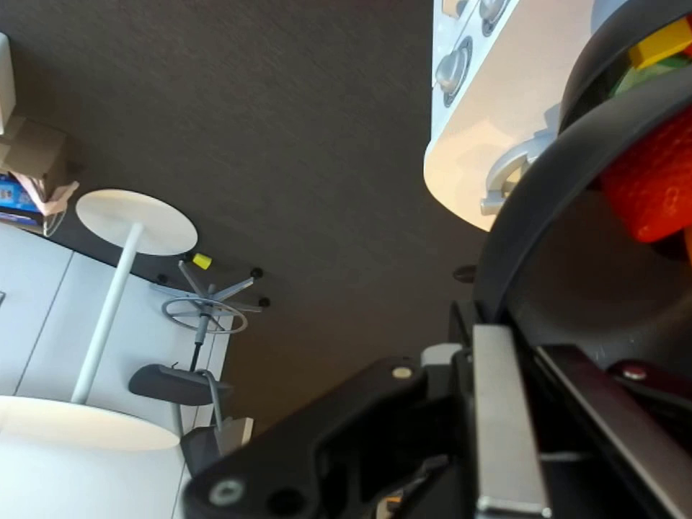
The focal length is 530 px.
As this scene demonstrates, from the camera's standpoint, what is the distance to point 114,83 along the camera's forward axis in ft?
6.537

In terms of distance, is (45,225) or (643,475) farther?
(45,225)

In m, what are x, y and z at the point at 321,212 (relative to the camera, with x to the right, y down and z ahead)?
(-0.117, -0.227, 2.557)

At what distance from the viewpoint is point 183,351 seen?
326.6 cm

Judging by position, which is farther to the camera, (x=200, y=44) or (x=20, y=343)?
(x=20, y=343)

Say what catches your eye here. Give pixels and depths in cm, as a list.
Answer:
- strawberry [675,169]: 16.0 cm

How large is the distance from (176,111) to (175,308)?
4.812 feet

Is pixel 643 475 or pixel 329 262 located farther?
pixel 329 262

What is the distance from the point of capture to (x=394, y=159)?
2.181m

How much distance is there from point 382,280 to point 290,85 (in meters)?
1.442

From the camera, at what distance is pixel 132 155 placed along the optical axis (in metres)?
2.337

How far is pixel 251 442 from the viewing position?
0.298ft

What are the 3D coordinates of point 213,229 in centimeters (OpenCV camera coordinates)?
(-67.6, -15.4, 277.4)

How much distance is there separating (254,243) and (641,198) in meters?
2.759

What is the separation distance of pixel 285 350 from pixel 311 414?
162.48 inches

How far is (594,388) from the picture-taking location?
0.104m

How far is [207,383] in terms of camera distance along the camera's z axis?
112.35 inches

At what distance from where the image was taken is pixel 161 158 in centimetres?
232.8
